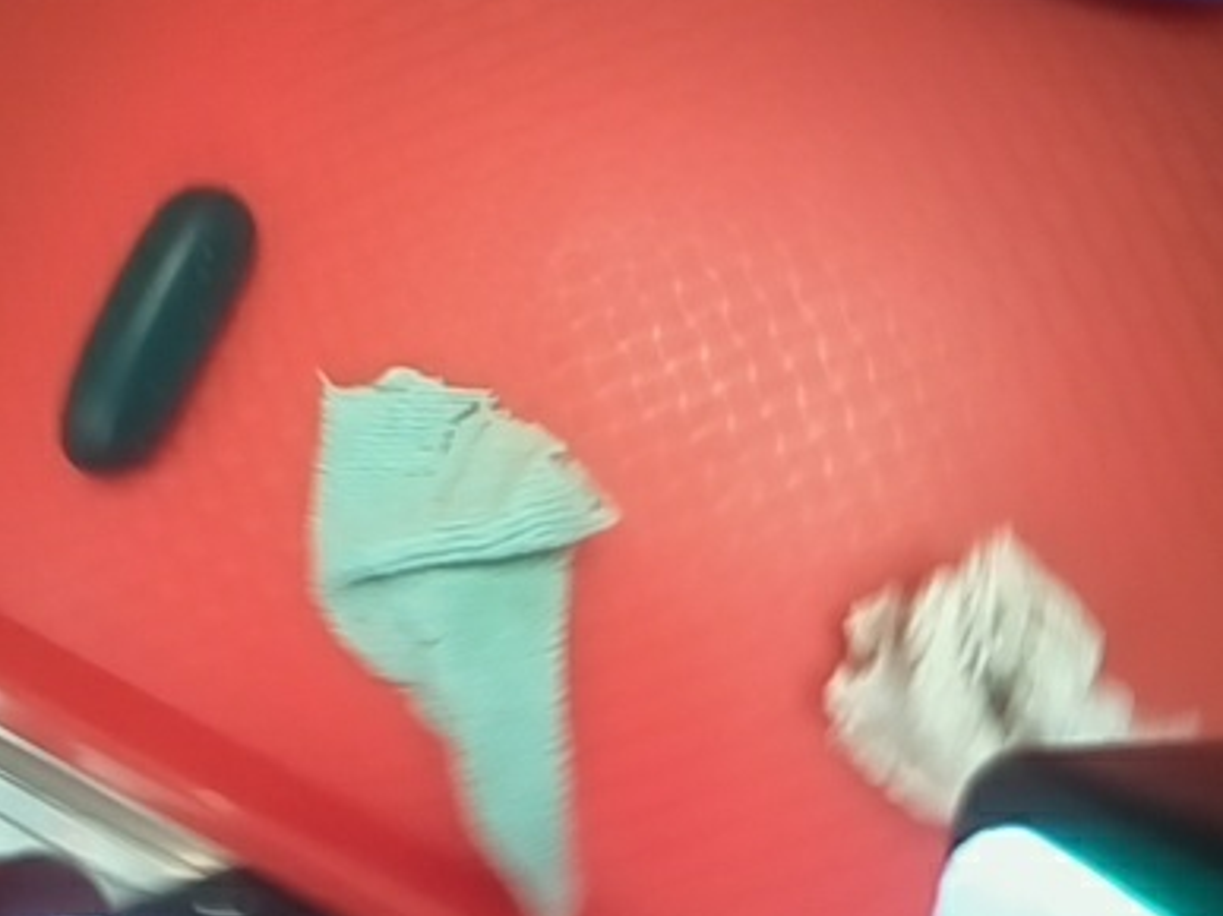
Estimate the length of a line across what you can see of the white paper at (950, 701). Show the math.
Real size ≈ 6.5 cm
Edges: (846, 754), (1097, 628)
Size in the image = √((1097 − 846)² + (754 − 628)²) = 281 px
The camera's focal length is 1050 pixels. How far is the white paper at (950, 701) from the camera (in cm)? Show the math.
Distance from the camera = focal length × real size ÷ size in the image = 1050 × 6.5 ÷ 281 = 24.3 cm
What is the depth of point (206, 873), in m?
0.241
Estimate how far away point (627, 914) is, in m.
0.245
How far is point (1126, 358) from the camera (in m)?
0.247
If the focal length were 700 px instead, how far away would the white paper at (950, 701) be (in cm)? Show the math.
Distance from the camera = focal length × real size ÷ size in the image = 700 × 6.5 ÷ 281 = 16.2 cm
